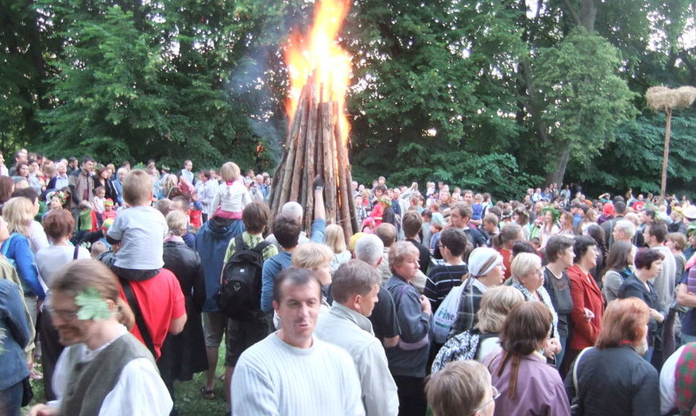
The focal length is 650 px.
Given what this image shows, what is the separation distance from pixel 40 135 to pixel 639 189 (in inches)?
1122

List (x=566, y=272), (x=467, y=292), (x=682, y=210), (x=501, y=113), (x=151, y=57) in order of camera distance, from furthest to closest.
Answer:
1. (x=501, y=113)
2. (x=151, y=57)
3. (x=682, y=210)
4. (x=566, y=272)
5. (x=467, y=292)

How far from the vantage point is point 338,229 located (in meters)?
6.43

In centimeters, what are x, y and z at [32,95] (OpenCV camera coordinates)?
(-1358, -485, 2838)

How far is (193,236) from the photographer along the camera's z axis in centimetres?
829

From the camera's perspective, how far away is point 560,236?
6.06m

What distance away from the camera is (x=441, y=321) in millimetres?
5288

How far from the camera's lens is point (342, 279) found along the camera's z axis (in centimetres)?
390

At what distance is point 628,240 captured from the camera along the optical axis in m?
7.64

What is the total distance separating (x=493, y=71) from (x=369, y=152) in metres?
6.71

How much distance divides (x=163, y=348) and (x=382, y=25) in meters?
23.6

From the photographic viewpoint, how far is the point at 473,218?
50.7ft

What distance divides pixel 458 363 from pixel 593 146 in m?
26.1

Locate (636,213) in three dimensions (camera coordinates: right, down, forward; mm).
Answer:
(5204, 108, 11762)

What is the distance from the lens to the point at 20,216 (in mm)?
6170

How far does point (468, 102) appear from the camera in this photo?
26.9m

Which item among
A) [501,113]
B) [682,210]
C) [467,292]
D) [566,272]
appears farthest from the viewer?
[501,113]

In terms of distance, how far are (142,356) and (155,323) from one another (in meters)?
2.57

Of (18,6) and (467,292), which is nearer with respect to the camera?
(467,292)

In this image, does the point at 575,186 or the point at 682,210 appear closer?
the point at 682,210

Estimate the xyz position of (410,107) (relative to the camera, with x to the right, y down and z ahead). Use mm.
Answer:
(2479, -3991, 25991)

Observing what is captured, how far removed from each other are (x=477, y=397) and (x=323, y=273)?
198 cm

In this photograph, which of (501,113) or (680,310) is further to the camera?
(501,113)
